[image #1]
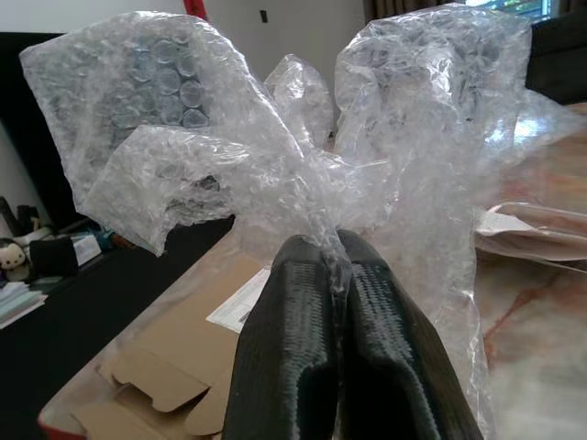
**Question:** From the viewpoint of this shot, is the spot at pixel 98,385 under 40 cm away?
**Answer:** Yes

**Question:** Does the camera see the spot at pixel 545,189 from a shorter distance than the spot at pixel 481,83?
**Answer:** No

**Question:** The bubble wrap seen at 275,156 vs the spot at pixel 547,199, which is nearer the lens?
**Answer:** The bubble wrap seen at 275,156

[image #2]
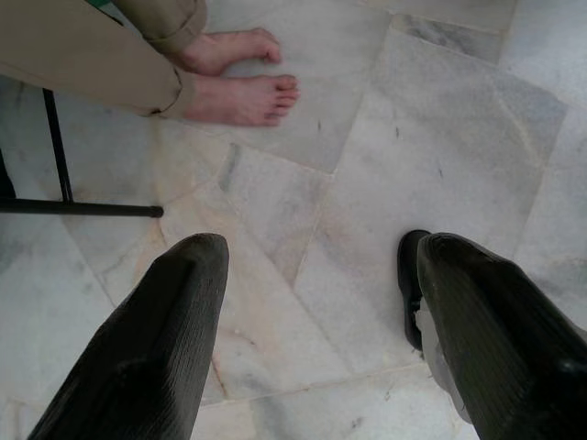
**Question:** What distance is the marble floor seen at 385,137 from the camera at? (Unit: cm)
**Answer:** Roughly 65.1 cm

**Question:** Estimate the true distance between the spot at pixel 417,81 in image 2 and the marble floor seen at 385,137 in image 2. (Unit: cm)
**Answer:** Roughly 11.3 cm

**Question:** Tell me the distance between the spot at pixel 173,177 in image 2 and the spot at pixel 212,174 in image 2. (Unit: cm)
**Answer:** Roughly 8.2 cm

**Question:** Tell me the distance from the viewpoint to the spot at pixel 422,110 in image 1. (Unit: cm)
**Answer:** Roughly 11.5 cm

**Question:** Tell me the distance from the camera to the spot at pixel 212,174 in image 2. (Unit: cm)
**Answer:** Roughly 71.3 cm

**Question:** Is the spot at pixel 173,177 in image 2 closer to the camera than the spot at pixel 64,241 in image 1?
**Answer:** Yes

